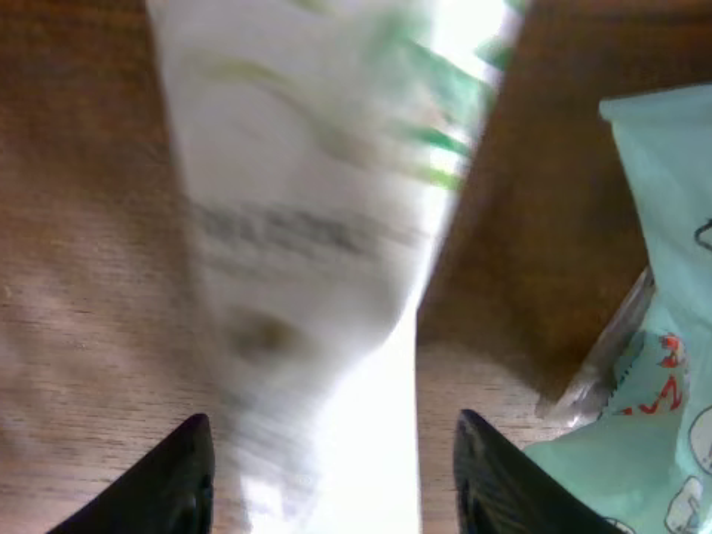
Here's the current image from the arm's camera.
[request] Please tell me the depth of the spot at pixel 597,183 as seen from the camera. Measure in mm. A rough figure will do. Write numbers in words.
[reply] One hundred thirteen millimetres.
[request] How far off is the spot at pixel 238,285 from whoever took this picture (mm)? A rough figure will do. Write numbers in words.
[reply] One hundred thirty-one millimetres.
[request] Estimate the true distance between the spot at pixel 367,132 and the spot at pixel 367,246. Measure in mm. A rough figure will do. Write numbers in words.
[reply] Twenty-nine millimetres.
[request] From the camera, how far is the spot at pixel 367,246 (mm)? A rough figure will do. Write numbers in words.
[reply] One hundred twenty-four millimetres.
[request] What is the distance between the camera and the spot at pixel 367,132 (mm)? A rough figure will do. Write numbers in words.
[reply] One hundred eleven millimetres.
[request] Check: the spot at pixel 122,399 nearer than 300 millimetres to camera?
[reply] Yes.
